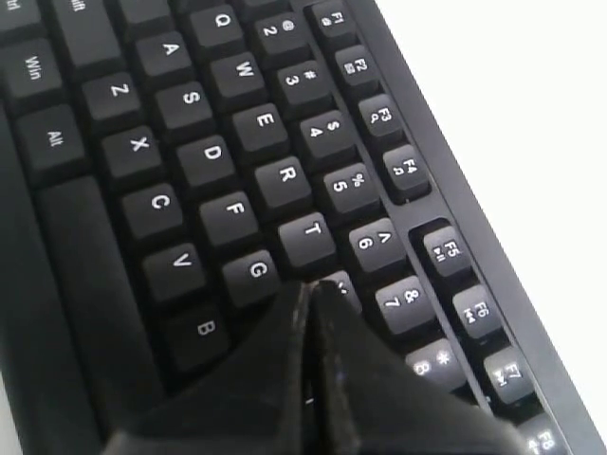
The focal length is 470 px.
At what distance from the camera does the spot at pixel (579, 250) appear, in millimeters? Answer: 177 millimeters.
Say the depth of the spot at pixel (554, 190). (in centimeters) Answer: 18.3 centimeters.
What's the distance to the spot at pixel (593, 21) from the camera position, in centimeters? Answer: 21.1 centimeters.
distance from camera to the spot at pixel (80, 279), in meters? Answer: 0.127 meters.
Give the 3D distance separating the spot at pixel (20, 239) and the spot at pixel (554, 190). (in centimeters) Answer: 18.4 centimeters.
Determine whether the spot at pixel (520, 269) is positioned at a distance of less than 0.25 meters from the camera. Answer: Yes.
